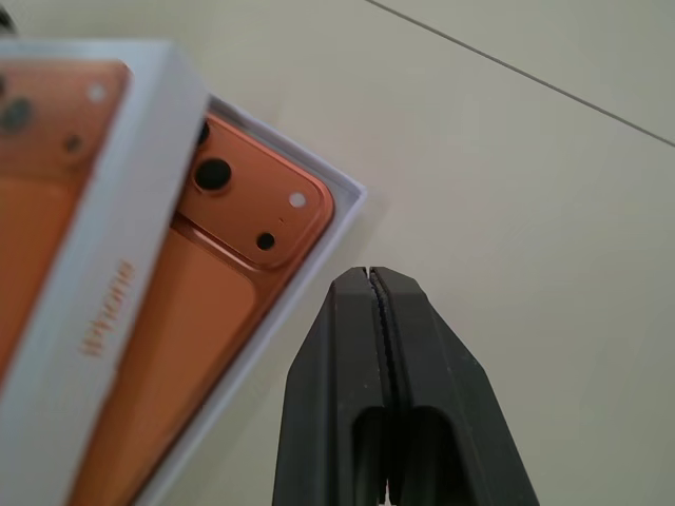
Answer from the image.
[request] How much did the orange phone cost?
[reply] Can't tell from the photo
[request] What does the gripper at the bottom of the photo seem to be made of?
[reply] Black plastic, it seems
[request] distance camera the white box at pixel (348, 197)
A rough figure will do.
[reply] about 18 centimeters
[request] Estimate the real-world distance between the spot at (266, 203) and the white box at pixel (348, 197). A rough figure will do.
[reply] about 4 centimeters
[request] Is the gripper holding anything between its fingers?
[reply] No, the gripper's fingers are closed with nothing between them.
